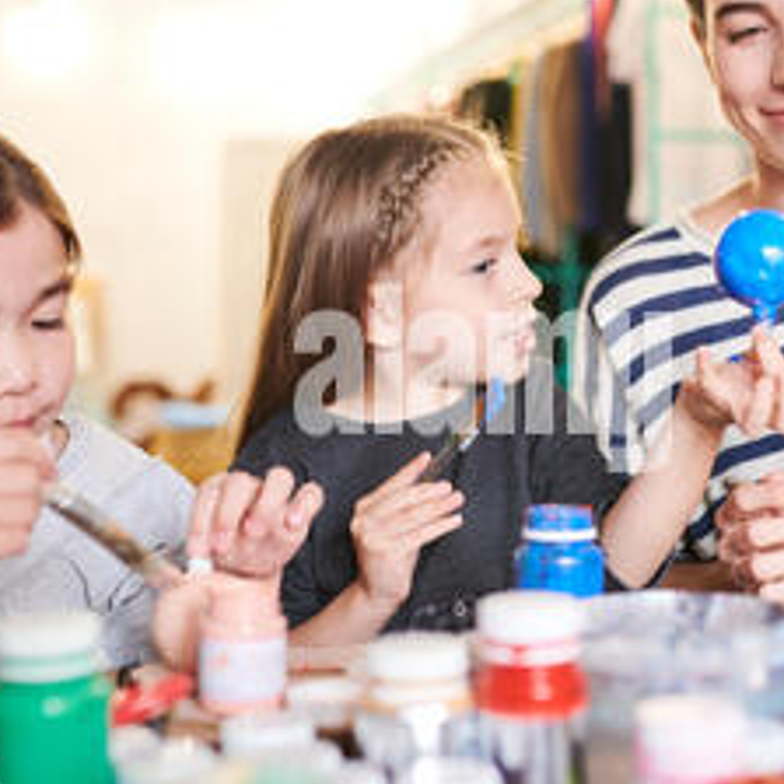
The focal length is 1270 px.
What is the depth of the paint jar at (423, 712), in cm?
63.7
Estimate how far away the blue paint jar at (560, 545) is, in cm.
88.7
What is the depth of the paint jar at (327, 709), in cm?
74.8
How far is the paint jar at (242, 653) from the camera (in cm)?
74.8
